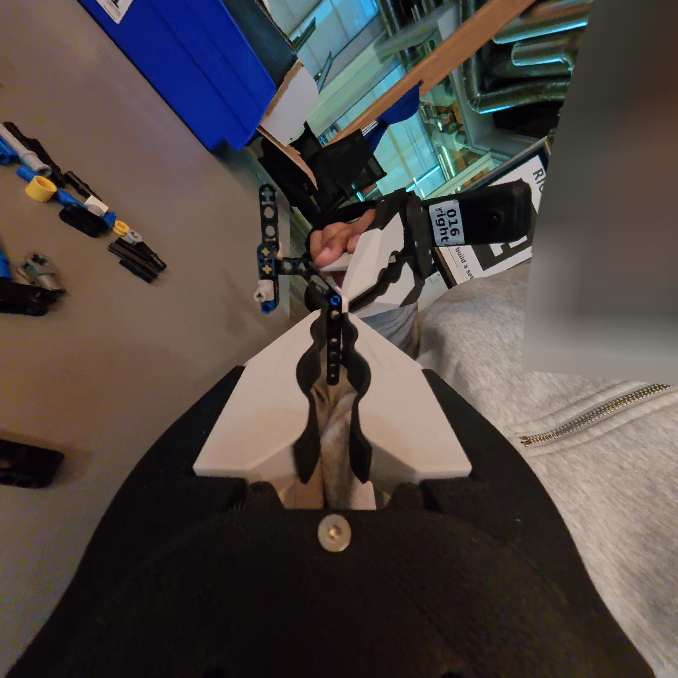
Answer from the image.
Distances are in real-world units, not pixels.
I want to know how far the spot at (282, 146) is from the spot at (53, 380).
40.4 centimeters

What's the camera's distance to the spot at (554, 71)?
228.0 centimeters

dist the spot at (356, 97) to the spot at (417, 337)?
609.7 centimeters

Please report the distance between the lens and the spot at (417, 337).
34.8 centimeters

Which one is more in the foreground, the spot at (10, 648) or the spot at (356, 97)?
the spot at (10, 648)

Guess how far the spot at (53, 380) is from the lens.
9.6 centimeters

